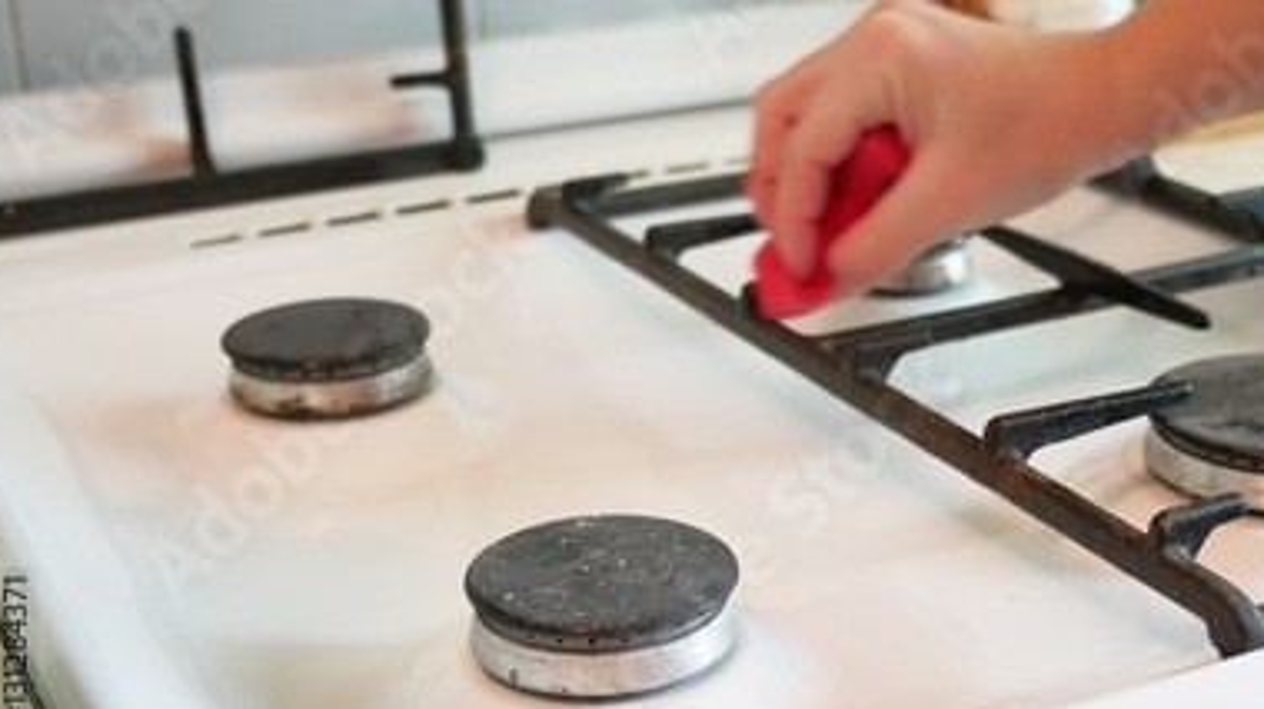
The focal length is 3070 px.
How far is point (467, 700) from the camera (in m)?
0.94
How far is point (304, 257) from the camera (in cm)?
124.7
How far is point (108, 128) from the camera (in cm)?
129.0
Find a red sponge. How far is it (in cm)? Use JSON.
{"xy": [833, 224], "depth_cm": 98.2}
